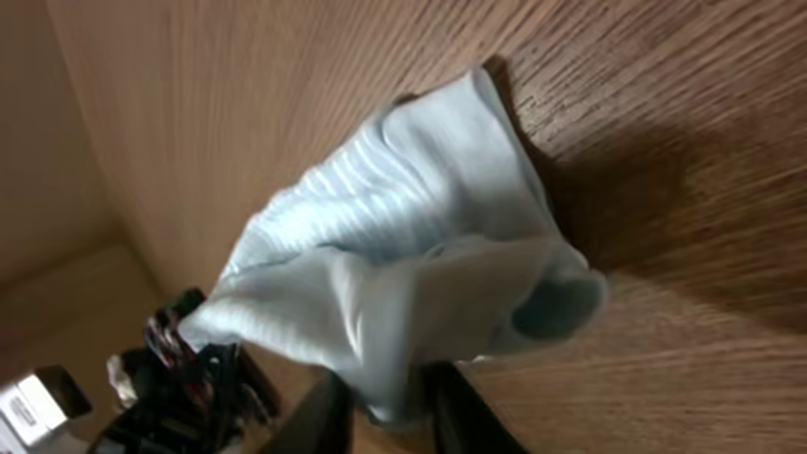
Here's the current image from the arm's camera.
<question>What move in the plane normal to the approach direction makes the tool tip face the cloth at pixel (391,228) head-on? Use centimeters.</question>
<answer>Shift 0.3cm left and 0.9cm up.</answer>
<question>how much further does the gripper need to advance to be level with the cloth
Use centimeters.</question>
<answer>6.2cm from the fingertips.</answer>
